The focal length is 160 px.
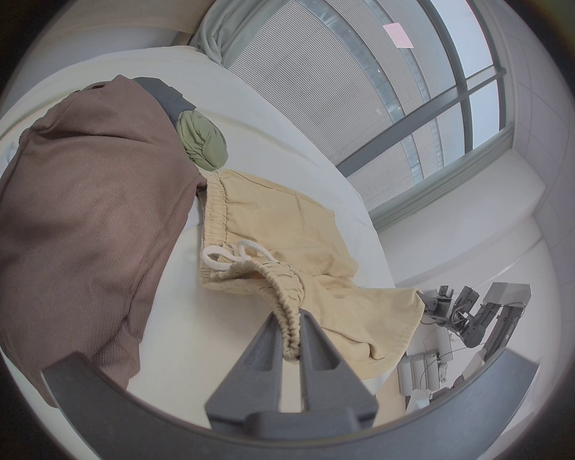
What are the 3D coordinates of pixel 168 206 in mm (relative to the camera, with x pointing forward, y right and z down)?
(142, -128, -26)

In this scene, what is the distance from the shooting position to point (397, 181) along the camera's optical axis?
4.903 feet

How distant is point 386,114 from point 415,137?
385 mm

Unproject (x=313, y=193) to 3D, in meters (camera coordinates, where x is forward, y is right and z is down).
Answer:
(0.536, 0.092, -0.132)

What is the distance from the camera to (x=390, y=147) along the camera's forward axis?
1186 millimetres

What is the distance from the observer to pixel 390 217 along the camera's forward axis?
1.789m

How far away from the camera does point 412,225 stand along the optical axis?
5.663 ft

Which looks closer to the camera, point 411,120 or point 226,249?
point 226,249

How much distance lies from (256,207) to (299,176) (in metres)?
0.332

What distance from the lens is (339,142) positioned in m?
1.263

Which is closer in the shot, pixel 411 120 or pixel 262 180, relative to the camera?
pixel 262 180

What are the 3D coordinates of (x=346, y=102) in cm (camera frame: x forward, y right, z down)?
(95.9, 46.4, -100.9)

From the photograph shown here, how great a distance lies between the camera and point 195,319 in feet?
0.459

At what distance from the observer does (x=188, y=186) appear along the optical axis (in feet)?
0.540

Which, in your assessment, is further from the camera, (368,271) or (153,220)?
(368,271)

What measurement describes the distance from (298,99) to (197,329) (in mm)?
1364

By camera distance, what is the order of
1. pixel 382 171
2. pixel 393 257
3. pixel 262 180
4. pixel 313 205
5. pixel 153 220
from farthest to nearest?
pixel 393 257 → pixel 382 171 → pixel 313 205 → pixel 262 180 → pixel 153 220

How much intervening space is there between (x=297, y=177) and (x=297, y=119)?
0.911 metres

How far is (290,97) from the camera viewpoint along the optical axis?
3.037 ft

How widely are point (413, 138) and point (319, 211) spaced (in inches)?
59.32

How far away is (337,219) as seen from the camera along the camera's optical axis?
60.1 centimetres

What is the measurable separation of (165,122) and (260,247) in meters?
0.229

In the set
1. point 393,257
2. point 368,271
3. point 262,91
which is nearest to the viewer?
point 368,271
